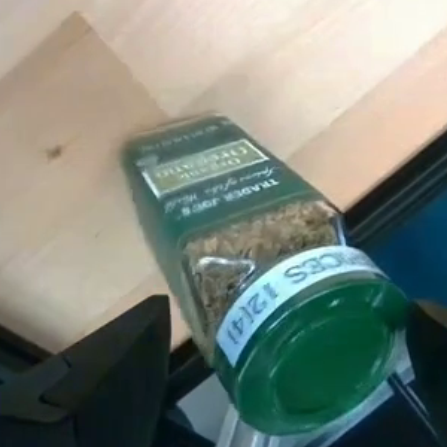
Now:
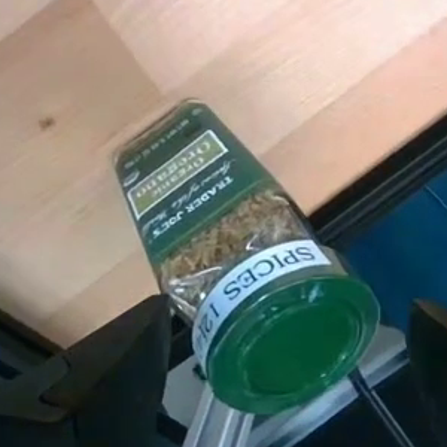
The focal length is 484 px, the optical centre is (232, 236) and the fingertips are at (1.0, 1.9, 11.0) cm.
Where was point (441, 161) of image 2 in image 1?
out of view
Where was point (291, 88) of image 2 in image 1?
[305, 97]
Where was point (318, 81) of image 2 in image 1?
[332, 88]
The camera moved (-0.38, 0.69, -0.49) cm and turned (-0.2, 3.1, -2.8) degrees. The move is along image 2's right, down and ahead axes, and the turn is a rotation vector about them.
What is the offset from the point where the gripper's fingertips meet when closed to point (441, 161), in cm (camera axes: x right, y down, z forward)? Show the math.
Same point in image 1: out of view, so can't triangulate
Depth ≈ 24.9 cm
Right of the camera ≈ 10.9 cm
Down from the camera ≈ -3.9 cm
From the fingertips = (right, down, depth) − fingertips = (10.9, -3.9, 24.9) − (1.0, 1.9, 11.0) = (9.9, -5.8, 13.9) cm
Is that point where the fingertips would close? no
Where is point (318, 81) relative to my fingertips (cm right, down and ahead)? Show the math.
Same point in image 1: (332, 88)
Lens distortion: small, but the point shifts too little to triangulate reliably
Depth ≈ 20.2 cm
Right of the camera = (x − centre x) × depth / focal length = (318 − 232) × 20.2 / 484 = 3.6 cm
Down from the camera = (y − centre y) × depth / focal length = (81 − 236) × 20.2 / 484 = -6.5 cm
From the fingertips = (right, down, depth) − fingertips = (3.6, -6.5, 20.2) − (1.0, 1.9, 11.0) = (2.6, -8.4, 9.2) cm
Is that point where the fingertips would close? no
